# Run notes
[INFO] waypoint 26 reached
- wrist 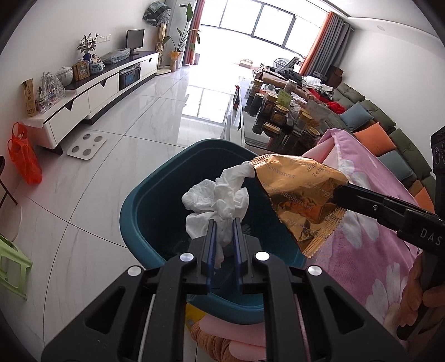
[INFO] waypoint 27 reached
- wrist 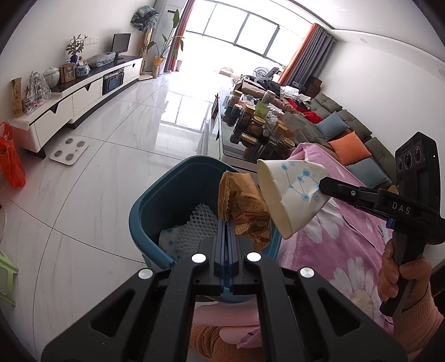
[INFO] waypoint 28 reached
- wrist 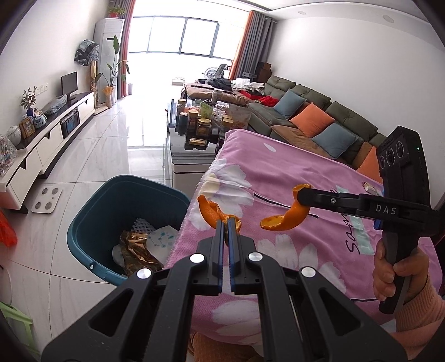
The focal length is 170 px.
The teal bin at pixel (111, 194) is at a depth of 0.3 m.
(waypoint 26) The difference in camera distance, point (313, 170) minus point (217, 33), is -3.0 m.
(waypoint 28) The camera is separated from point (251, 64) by 3.0 m.
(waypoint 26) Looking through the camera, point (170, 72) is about 2.3 m away.
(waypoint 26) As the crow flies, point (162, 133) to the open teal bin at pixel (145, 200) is 1.2 m.
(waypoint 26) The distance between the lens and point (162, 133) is 1.2 m.
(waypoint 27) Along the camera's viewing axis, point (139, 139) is 1.2 m out.
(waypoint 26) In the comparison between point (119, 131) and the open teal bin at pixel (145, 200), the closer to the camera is the open teal bin at pixel (145, 200).
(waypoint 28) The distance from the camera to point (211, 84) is 2.7 m.
